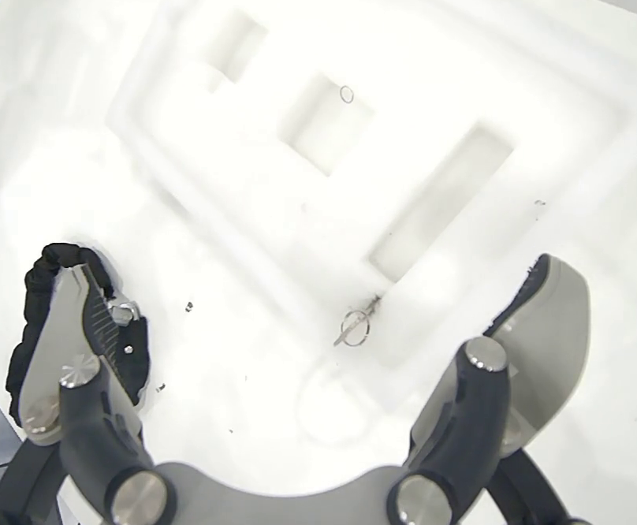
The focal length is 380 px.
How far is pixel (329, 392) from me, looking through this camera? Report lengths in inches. 10.8 inches
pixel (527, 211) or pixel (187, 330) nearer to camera Pixel (527, 211)
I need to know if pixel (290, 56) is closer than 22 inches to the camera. Yes
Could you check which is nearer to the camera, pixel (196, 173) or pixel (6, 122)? Pixel (196, 173)
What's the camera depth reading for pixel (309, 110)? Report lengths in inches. 9.4 inches
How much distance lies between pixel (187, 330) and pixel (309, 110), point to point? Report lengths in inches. 8.1 inches
